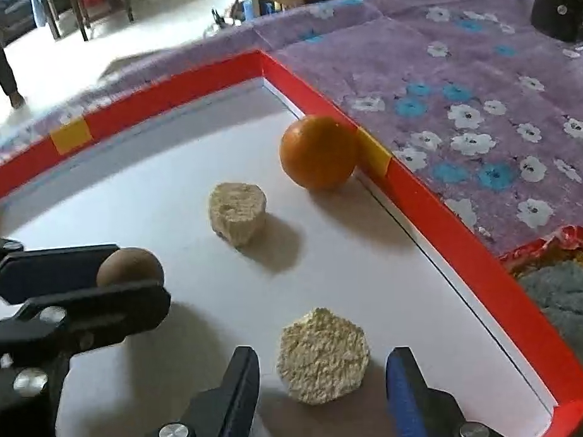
**quick check: the orange at (318, 152) or the purple flowered cloth closer to cam?**
The orange

**Could you tell me whether the orange at (318, 152) would fit into a gap 6 centimetres wide? True or false?**
True

